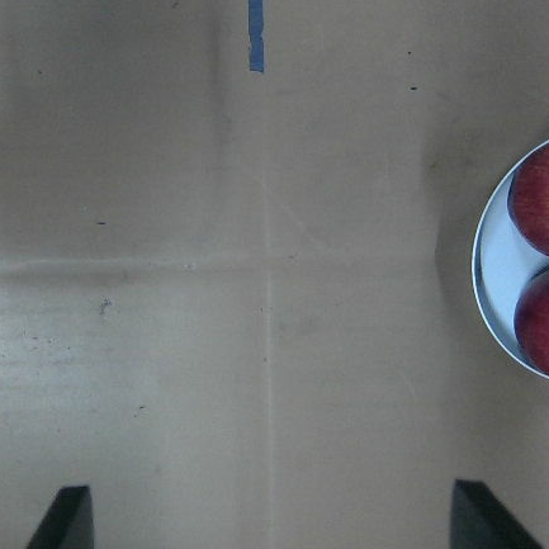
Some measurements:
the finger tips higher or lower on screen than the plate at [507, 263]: lower
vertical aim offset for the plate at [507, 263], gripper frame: 5 cm up
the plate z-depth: 41 cm
